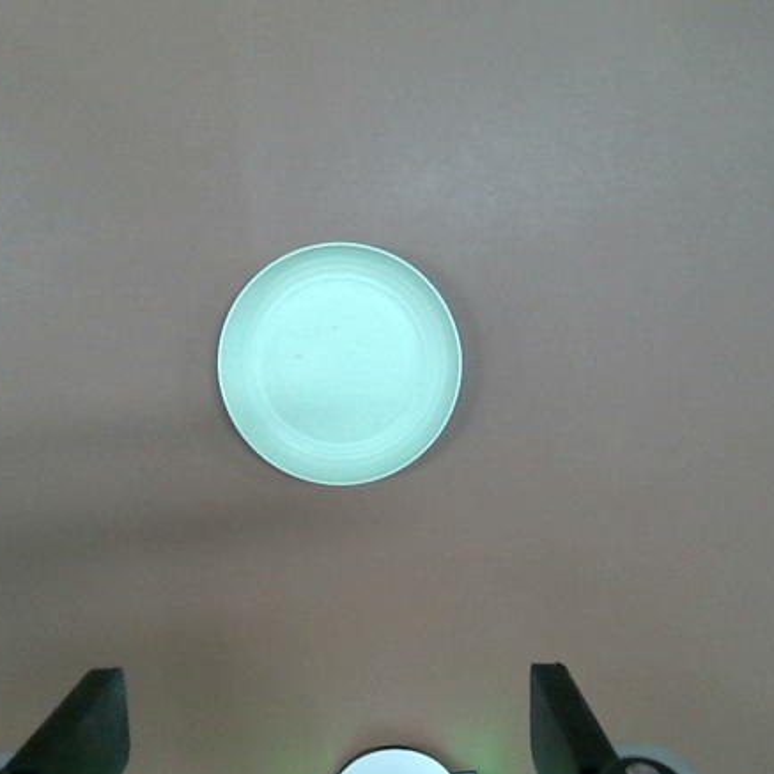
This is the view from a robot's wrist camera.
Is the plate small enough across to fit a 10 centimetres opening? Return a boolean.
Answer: False
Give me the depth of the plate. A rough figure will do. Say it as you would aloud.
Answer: Sixty-five centimetres
